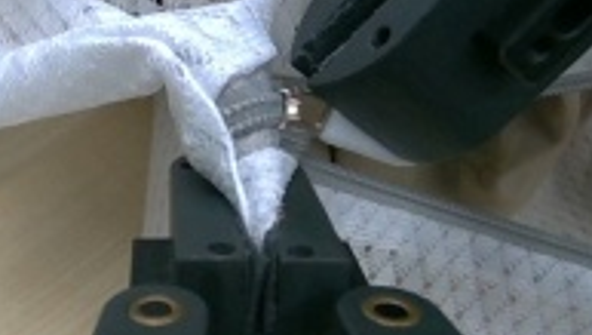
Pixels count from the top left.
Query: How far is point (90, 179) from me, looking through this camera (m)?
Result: About 0.194 m.
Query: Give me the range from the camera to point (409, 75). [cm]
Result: About 8.2 cm.
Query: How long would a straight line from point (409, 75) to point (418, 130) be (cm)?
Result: About 1.3 cm.
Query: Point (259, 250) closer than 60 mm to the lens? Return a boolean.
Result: False
